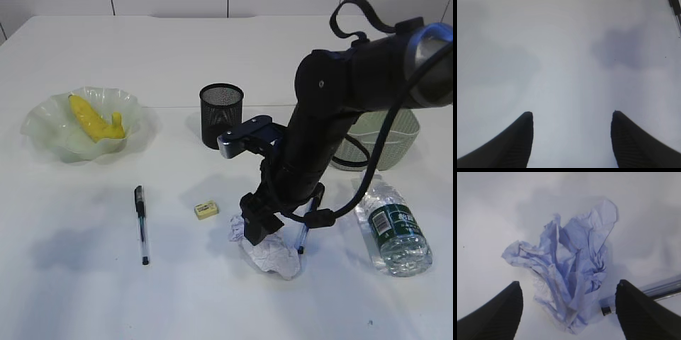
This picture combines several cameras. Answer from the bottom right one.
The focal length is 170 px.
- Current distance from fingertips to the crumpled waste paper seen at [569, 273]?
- 0.9 centimetres
